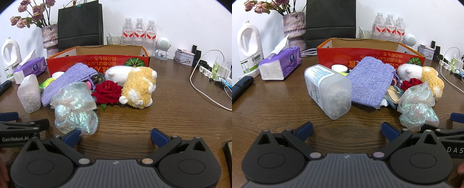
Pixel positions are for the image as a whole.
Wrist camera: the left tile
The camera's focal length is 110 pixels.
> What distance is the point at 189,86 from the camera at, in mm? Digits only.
286
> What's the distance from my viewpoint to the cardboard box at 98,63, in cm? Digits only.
27.8
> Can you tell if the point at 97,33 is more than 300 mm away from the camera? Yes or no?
yes
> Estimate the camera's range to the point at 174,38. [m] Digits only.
0.491
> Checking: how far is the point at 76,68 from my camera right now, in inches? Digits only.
9.9
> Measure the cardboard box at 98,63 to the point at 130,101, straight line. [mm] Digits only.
160
